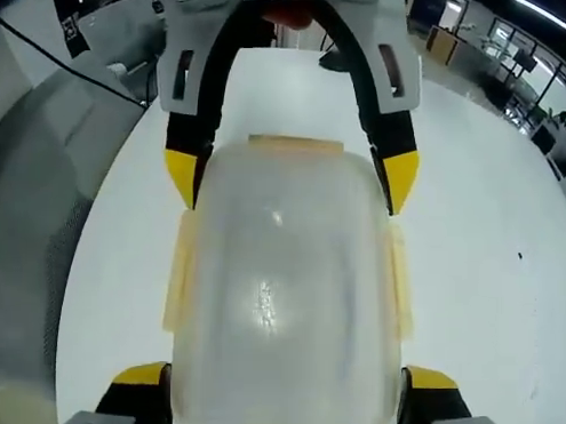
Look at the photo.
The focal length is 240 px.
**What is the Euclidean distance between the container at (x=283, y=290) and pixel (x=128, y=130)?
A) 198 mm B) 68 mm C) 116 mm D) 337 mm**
D)

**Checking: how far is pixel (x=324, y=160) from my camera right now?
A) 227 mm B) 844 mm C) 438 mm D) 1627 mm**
A)

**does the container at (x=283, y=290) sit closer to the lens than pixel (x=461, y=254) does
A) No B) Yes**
B)

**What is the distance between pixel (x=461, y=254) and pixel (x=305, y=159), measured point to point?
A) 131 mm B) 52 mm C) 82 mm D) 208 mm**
D)

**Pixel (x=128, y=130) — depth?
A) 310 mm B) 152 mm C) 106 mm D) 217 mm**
A)

